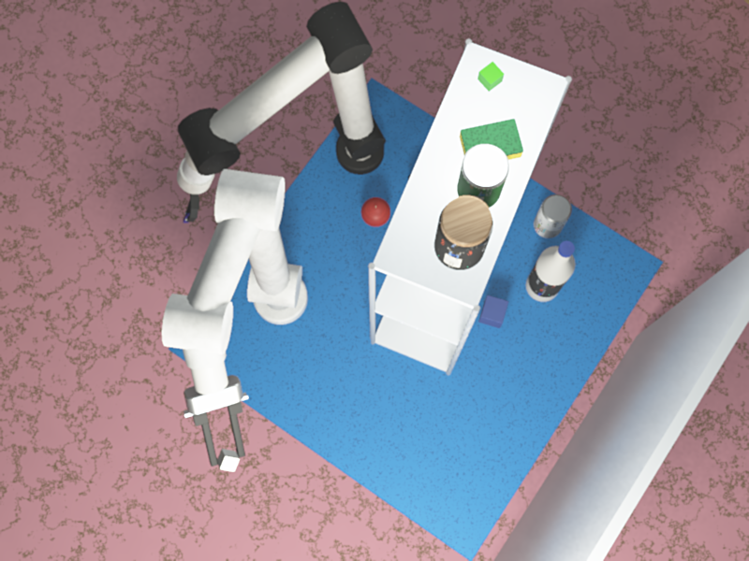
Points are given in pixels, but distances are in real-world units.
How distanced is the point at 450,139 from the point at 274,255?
16.51 inches

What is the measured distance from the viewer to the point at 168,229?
297.2 cm

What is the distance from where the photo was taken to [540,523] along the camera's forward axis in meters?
2.346

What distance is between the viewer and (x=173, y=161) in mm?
3024

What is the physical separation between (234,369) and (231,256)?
621 mm

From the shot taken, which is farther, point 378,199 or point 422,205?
point 378,199

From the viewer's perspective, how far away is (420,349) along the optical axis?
2.243 m

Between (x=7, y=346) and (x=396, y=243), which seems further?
(x=7, y=346)

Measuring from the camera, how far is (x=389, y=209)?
2.294m

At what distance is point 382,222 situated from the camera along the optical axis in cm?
228.4

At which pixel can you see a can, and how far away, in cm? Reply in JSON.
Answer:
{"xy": [483, 174], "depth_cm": 155.3}

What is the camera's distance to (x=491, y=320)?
2215 millimetres

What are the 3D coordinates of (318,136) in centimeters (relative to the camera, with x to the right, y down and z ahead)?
(-16.7, -43.4, 304.4)

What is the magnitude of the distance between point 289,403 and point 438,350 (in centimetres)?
34.8

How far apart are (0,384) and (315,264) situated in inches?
44.28

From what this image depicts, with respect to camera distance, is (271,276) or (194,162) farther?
(271,276)

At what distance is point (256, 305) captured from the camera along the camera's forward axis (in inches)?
88.42

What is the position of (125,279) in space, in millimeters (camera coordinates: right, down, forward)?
(-719, -4, 2935)

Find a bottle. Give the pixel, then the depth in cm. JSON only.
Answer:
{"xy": [550, 272], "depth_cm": 208.7}
